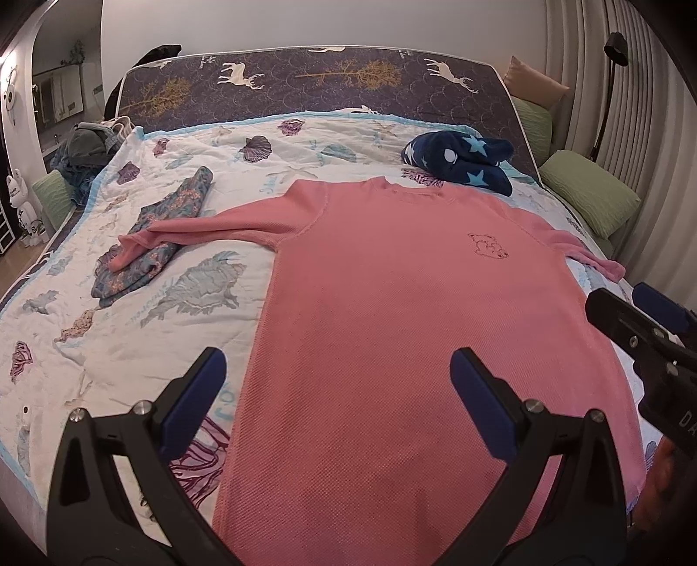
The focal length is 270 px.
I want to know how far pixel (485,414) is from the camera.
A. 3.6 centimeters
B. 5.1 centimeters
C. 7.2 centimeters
C. 7.2 centimeters
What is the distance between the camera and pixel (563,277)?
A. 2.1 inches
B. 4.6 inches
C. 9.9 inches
C. 9.9 inches
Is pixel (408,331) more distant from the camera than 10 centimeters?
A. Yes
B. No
A. Yes
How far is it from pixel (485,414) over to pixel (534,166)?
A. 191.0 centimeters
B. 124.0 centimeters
B. 124.0 centimeters
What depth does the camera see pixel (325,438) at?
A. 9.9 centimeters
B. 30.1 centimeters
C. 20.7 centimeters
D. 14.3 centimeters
D. 14.3 centimeters
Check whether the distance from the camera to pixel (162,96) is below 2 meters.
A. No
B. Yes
B. Yes
